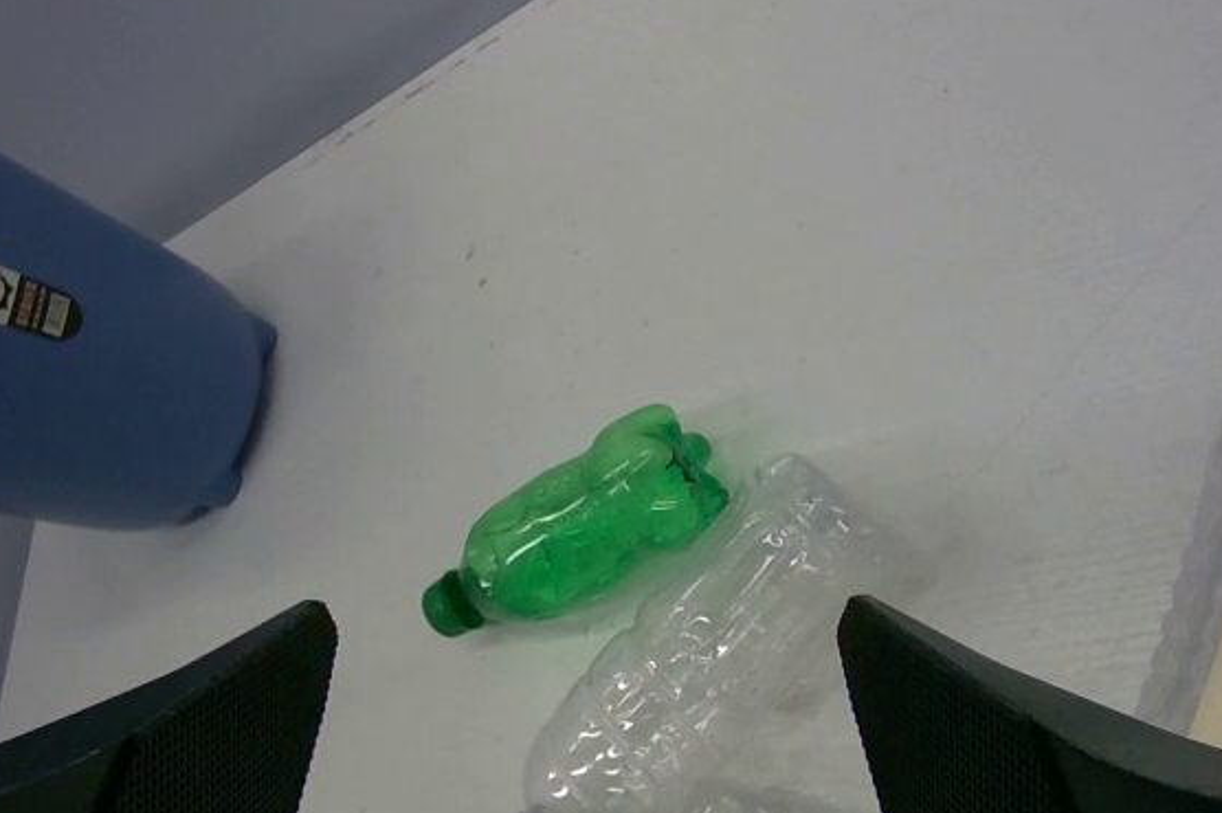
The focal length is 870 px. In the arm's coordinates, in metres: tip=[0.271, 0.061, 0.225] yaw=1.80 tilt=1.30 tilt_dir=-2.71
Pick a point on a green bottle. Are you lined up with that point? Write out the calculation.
Green bottle: pixel (638, 497)
Going straight down, the gripper lands at: (942, 704)
Gap right in the picture ≈ -0.097 m
Gap up in the picture ≈ 0.085 m
Picture right, in the arm's axes = (cos(yaw), sin(yaw)) = (cos(1.80), sin(1.80)) = (-0.227, 0.974)
Picture up, in the arm's axes = (-sin(yaw), cos(yaw)) = (-0.974, -0.227)
Move = gap right * picture right + gap up * picture up = -0.097 * (-0.227, 0.974) + 0.085 * (-0.974, -0.227) = (-0.061, -0.114) m
New position = tip + move = (0.271, 0.061) + (-0.061, -0.114) = (0.210, -0.053) m
Length of the move = sqrt((-0.061)^2 + (-0.114)^2) = 0.129 m
Lined up (within 0.02 m)? 0.129 >= 0.02, so no
